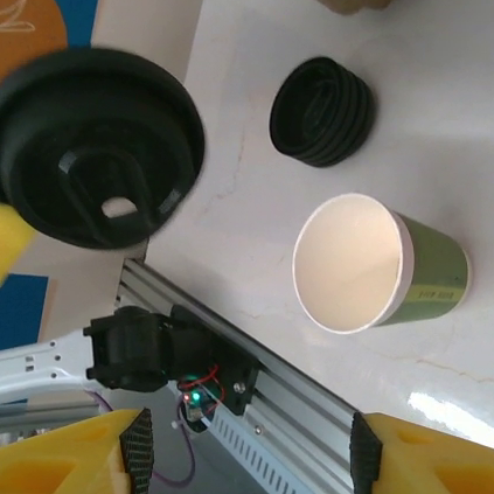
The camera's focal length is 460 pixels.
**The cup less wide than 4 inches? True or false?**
true

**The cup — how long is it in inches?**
4.5 inches

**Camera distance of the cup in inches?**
13.5 inches

